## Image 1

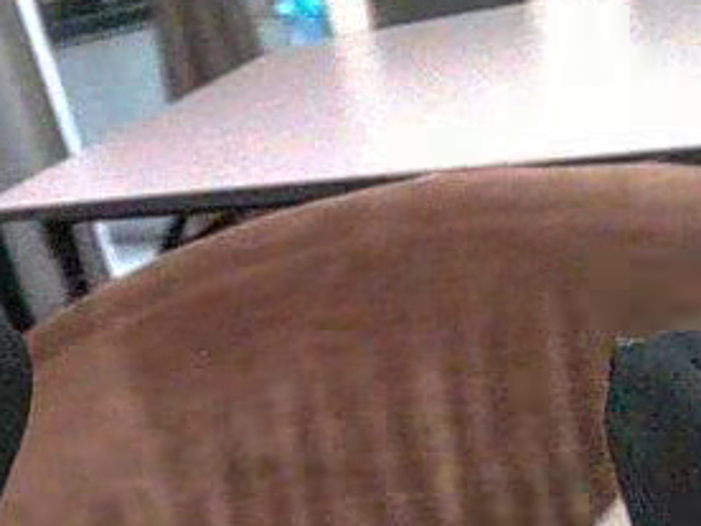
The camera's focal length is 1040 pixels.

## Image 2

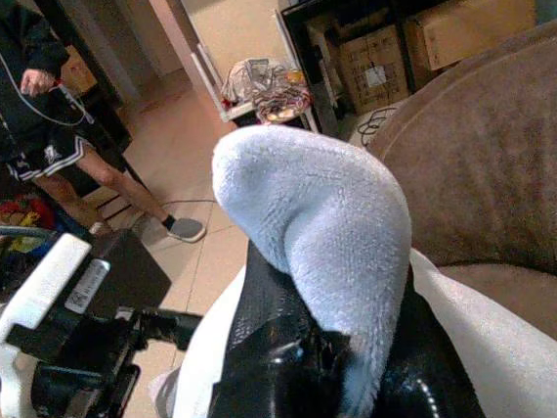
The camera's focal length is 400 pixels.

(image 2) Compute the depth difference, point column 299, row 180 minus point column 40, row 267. Looks like -112 mm.
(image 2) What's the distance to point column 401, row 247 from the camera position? Roughly 63 mm.
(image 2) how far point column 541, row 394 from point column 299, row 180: Straight line: 82 mm.
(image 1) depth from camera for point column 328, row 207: I'd estimate 759 mm.
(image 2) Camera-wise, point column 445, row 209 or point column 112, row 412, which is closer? Pretty sure it's point column 112, row 412.
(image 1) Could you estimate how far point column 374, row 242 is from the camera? 709 mm or so.
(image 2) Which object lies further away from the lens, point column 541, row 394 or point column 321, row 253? My answer is point column 541, row 394.
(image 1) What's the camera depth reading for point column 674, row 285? It's roughly 620 mm from the lens.
